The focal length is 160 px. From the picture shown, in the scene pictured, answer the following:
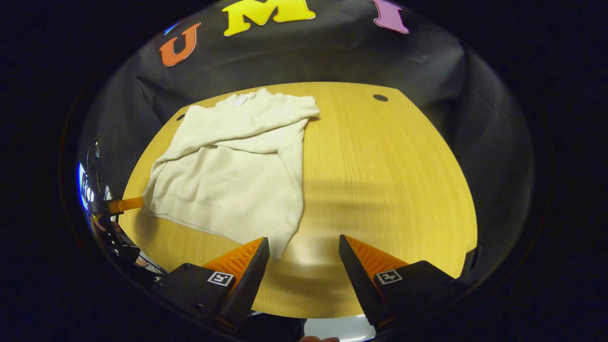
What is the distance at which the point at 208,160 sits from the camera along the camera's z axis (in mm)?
284

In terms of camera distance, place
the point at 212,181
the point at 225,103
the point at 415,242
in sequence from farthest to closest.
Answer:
the point at 225,103, the point at 212,181, the point at 415,242

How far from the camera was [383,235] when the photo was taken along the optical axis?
0.636ft

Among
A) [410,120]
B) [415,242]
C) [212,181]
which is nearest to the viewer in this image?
[415,242]

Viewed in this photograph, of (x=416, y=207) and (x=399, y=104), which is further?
(x=399, y=104)

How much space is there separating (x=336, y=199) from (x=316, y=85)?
497mm

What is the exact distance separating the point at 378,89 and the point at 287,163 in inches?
20.69

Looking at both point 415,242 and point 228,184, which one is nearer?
point 415,242

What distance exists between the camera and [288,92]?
1.512 ft

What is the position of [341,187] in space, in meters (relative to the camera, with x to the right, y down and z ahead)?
(0.060, 0.024, 0.246)

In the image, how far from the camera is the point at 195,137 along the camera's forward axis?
320 mm

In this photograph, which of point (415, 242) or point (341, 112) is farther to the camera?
point (341, 112)

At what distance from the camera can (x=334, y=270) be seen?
173 millimetres

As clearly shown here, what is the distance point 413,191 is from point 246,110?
0.461 metres

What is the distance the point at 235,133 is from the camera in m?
0.306

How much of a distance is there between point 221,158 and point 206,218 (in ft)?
0.465

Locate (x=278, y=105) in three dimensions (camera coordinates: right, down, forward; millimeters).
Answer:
(-69, -204, 355)

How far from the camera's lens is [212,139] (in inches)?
11.94

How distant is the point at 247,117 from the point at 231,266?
37.2cm

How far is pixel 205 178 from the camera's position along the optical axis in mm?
252

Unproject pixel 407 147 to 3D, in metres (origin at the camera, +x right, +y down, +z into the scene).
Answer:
(0.234, -0.072, 0.286)

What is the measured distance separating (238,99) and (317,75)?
12.88 inches

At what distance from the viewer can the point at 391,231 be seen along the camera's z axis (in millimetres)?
195
